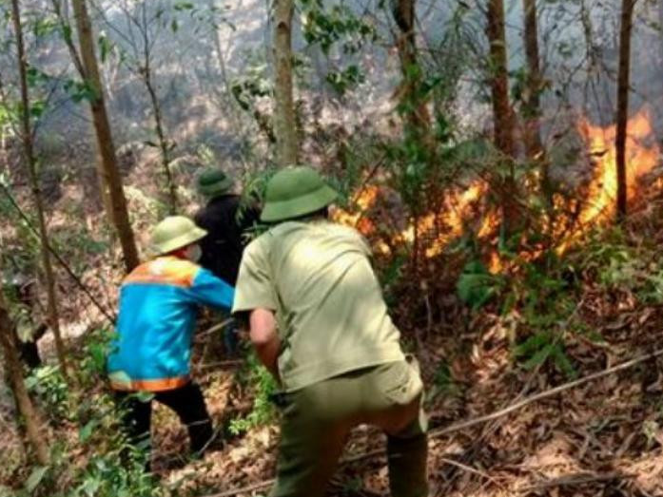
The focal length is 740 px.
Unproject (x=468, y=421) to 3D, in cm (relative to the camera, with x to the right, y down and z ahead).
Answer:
(77, 96, 424)

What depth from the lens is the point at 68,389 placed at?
16.7 feet

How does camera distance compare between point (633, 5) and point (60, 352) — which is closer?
point (633, 5)

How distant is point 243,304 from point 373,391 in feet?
2.28

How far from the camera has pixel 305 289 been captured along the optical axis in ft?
10.9

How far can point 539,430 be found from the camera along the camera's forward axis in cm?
401

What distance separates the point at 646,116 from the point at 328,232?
7.30 m

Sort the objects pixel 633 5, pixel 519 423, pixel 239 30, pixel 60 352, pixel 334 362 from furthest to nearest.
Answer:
pixel 239 30 → pixel 60 352 → pixel 633 5 → pixel 519 423 → pixel 334 362

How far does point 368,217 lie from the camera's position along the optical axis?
17.4ft

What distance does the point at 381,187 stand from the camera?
17.2 feet

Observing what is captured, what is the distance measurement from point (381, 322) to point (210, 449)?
2.33m

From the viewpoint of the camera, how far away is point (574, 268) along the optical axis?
15.7 feet

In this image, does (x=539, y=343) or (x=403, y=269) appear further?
(x=403, y=269)

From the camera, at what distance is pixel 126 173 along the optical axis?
17.9 m

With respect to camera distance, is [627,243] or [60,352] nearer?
[627,243]

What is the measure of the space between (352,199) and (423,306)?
0.94m

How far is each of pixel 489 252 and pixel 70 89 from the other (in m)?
4.04

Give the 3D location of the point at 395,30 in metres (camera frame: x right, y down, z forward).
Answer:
(0.44, -1.52, 5.05)

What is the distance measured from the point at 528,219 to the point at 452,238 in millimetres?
554

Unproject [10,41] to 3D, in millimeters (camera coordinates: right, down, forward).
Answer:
(-2469, -1608, 5789)

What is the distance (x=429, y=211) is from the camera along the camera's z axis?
16.6 feet

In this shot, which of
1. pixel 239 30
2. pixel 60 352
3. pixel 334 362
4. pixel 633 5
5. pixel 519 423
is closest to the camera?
pixel 334 362

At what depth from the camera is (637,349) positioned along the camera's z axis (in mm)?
4231
